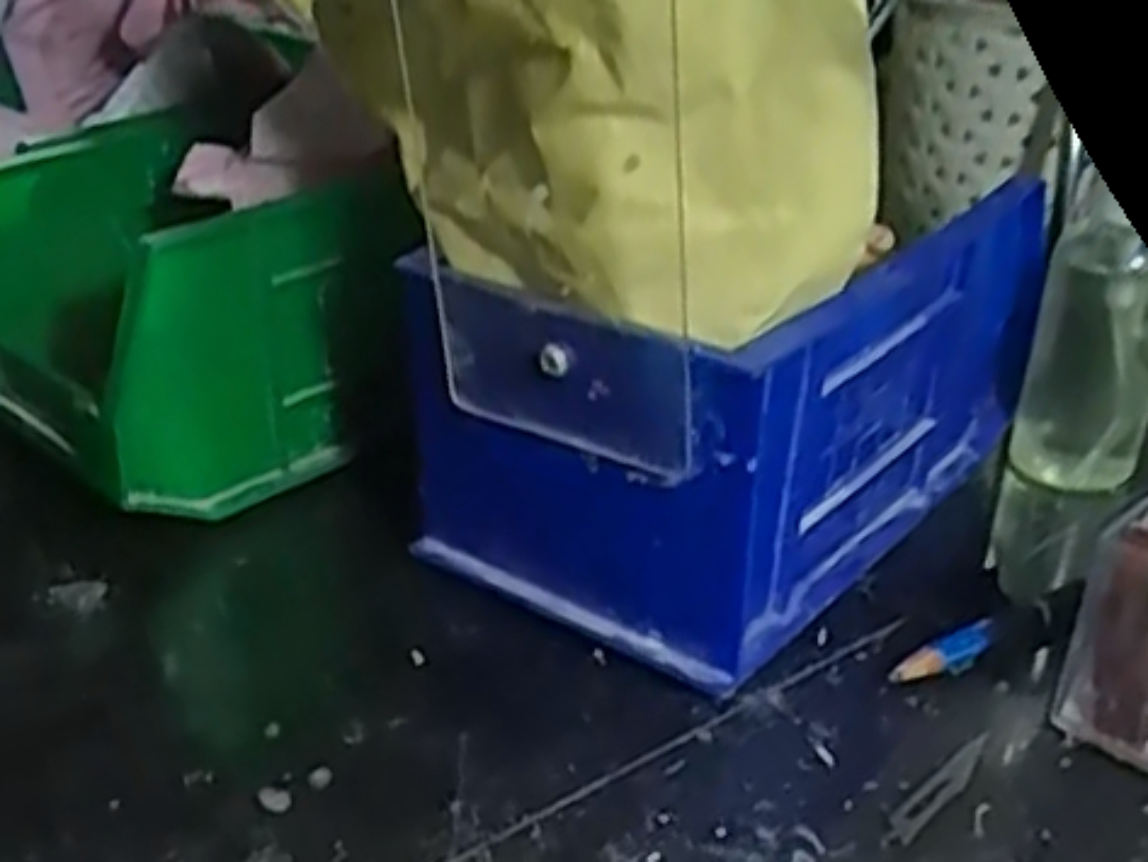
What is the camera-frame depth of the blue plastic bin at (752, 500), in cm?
37.1
